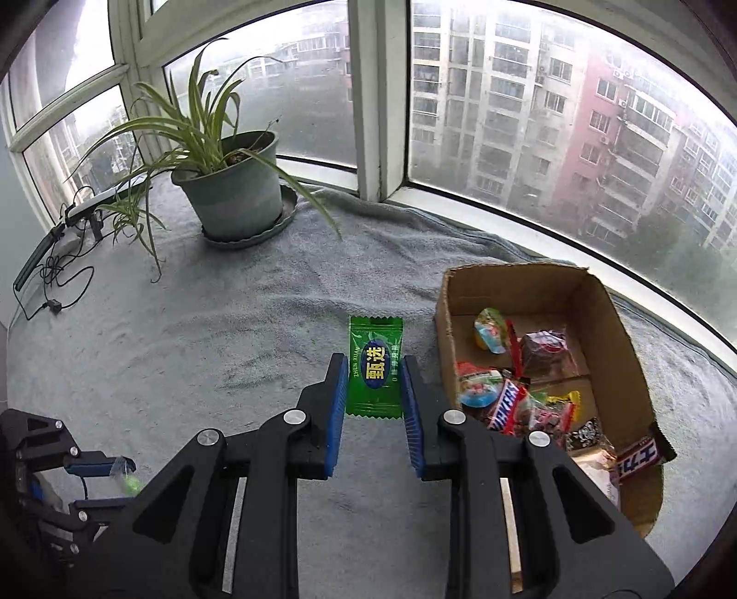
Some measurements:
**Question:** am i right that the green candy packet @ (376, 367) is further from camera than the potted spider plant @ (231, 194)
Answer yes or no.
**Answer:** no

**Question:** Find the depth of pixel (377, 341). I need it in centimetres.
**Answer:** About 12.8 centimetres.

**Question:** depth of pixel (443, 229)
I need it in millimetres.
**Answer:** Looks like 347 millimetres.

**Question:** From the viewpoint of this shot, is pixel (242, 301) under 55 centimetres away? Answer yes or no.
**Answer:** yes

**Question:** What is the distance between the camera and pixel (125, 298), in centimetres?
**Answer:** 29.5 centimetres.

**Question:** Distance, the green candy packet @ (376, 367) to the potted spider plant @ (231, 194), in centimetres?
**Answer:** Close to 27.4 centimetres.

